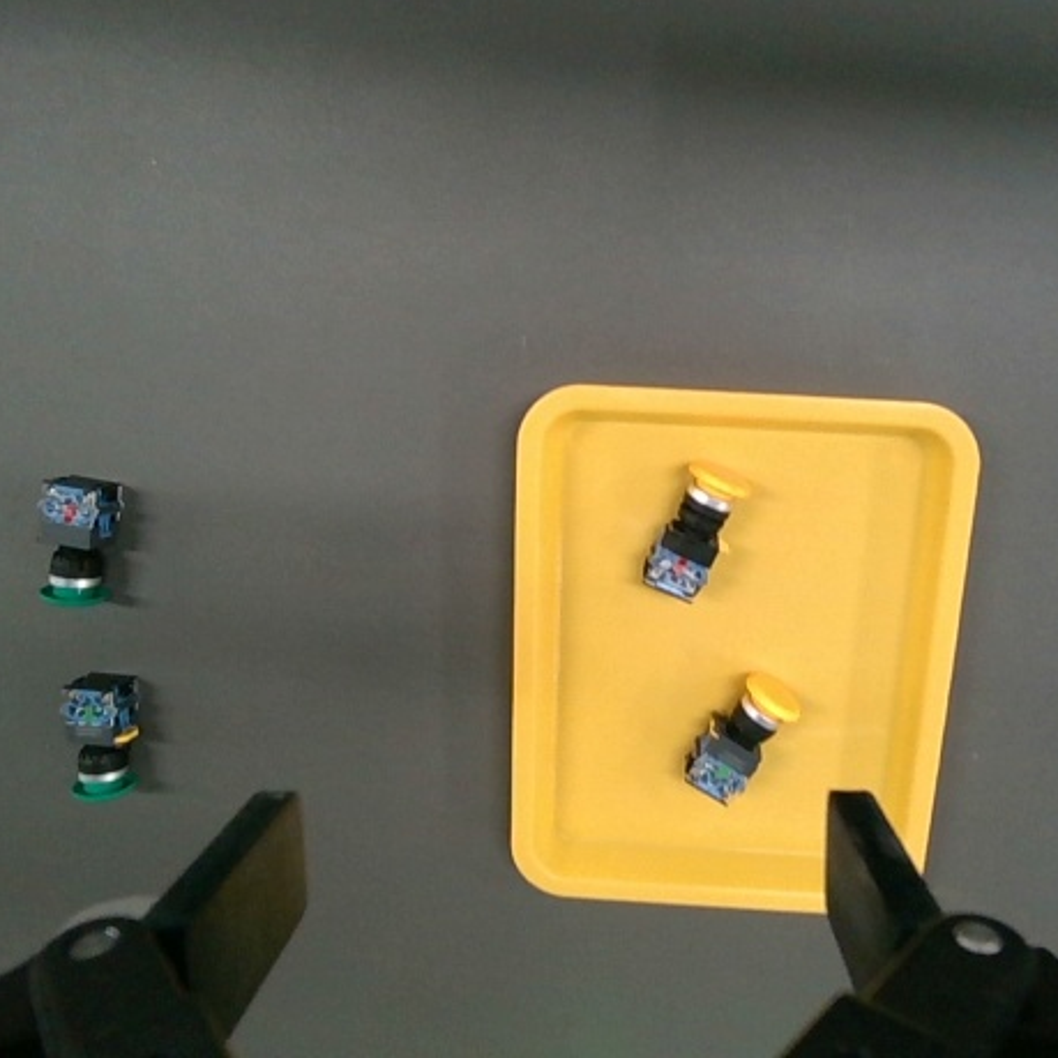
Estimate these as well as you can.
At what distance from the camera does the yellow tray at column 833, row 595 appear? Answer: 55.7 centimeters
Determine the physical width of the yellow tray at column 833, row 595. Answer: 26.6 centimeters
